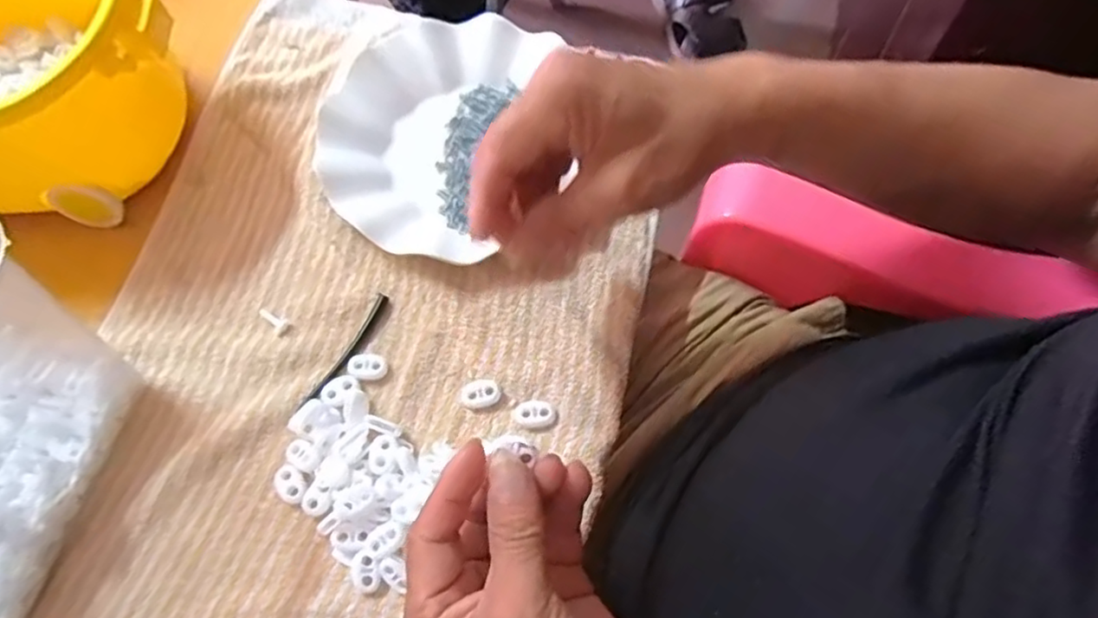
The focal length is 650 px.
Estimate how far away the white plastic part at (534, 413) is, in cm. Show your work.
Edges: (510, 415), (558, 415)
Real span: about 2.7 cm
Span in the image = 558 - 510 = 48 px
Distance = focal length * real span / span in the image = 650 * 2.7 / 48 = 36.6 cm
